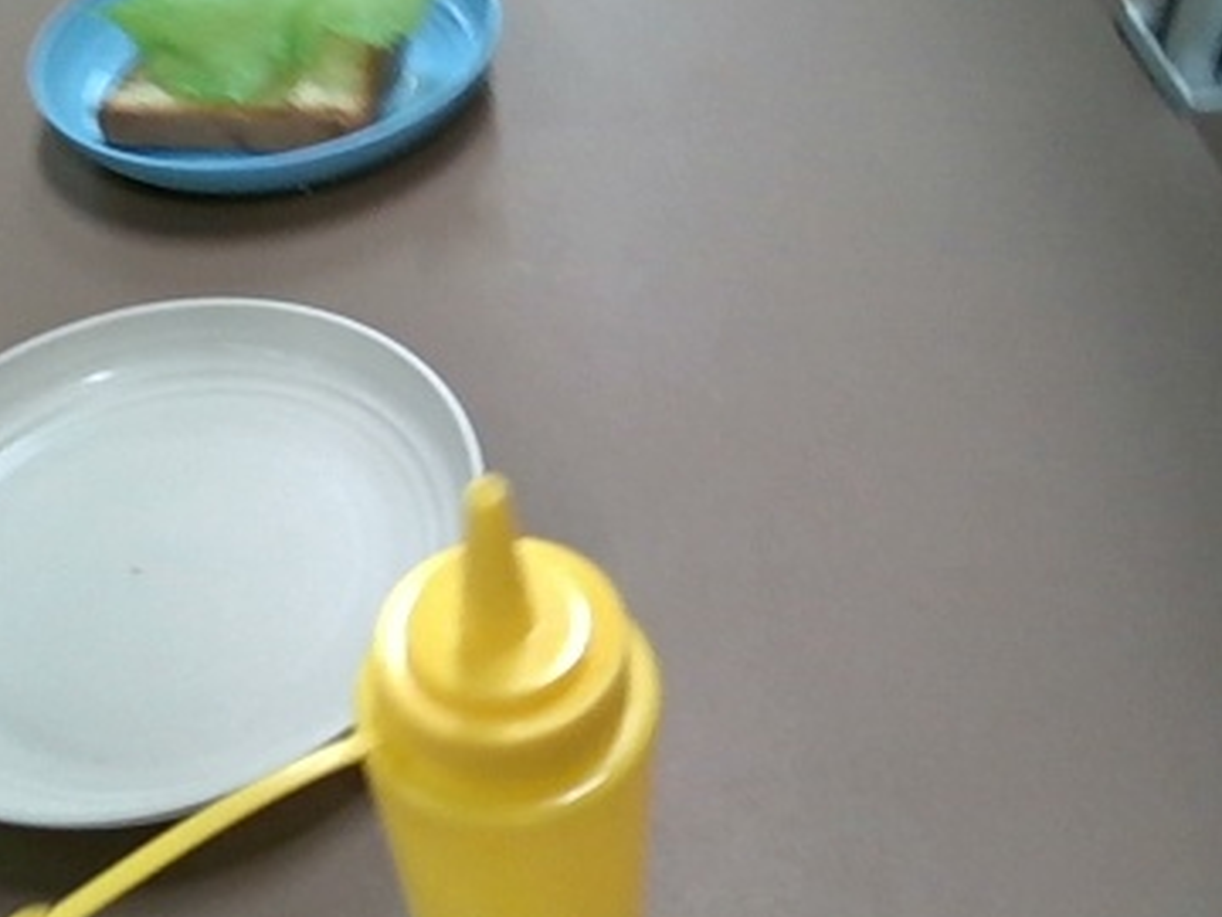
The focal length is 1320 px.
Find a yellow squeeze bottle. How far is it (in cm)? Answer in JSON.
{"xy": [507, 680], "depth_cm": 18.1}
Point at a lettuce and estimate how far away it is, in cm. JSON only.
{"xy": [235, 18], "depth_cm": 52.7}
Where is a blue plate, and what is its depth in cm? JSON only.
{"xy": [76, 59], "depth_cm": 55.6}
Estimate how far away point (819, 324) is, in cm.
45.1
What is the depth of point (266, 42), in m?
0.522
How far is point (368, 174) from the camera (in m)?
0.524
